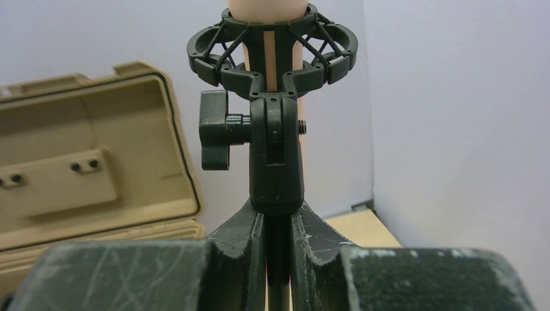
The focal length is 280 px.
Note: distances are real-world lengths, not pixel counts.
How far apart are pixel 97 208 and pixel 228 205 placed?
27.4 centimetres

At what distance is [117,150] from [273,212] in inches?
16.81

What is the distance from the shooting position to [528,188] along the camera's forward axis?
0.994 ft

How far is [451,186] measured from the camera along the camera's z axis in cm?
42.8

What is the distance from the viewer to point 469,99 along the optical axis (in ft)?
1.165

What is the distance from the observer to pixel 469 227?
40.5cm

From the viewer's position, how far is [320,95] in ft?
2.004

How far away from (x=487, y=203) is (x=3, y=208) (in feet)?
2.395

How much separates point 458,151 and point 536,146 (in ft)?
0.372

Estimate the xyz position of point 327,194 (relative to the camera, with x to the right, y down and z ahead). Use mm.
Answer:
(116, 88, 701)

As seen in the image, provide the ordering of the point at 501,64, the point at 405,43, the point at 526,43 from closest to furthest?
the point at 526,43 → the point at 501,64 → the point at 405,43

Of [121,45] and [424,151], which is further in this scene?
[121,45]

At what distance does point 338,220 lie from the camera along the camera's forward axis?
0.672 meters

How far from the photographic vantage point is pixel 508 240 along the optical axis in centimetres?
34.6

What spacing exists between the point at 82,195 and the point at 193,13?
373mm

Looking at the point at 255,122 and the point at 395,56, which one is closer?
the point at 255,122

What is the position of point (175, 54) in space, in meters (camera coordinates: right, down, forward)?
(-0.203, -0.204, 0.543)

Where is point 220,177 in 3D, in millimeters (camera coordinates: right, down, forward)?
(-136, 40, 637)

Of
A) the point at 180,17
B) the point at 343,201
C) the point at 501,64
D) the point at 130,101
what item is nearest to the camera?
the point at 501,64

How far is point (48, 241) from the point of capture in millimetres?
441

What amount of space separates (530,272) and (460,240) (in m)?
0.107

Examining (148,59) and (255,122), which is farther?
(148,59)

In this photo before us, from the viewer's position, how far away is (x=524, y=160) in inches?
11.78
